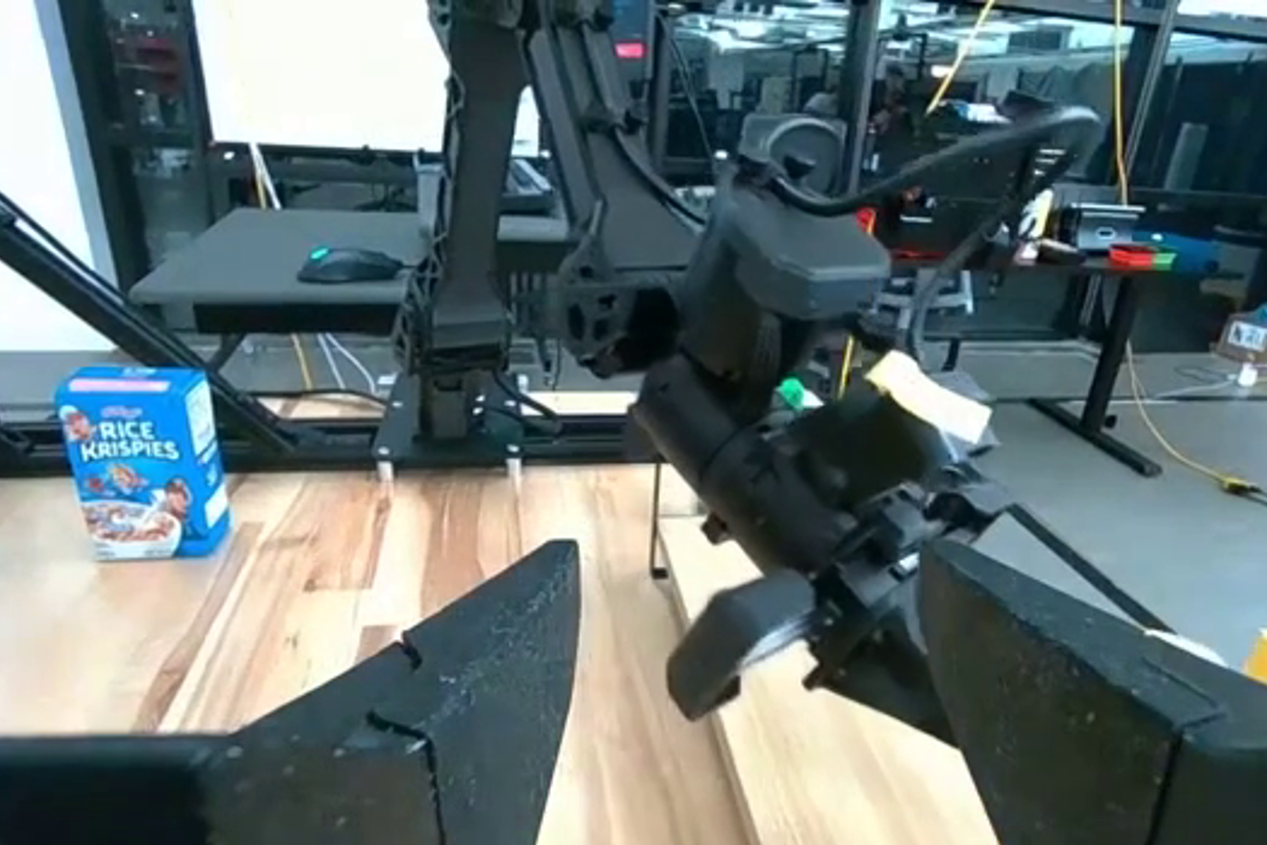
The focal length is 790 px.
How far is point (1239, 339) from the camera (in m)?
4.80
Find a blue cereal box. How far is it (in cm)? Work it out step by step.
Pixel: (133, 411)
Edges: (128, 368), (159, 556)
Apparent span = √((159 − 128)² + (556 − 368)²) = 191 px
Actual span ≈ 13.0 cm
Depth = focal length × actual span / apparent span = 790 × 13.0 / 191 = 53.8 cm
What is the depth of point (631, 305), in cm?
33.5
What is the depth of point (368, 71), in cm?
276.6
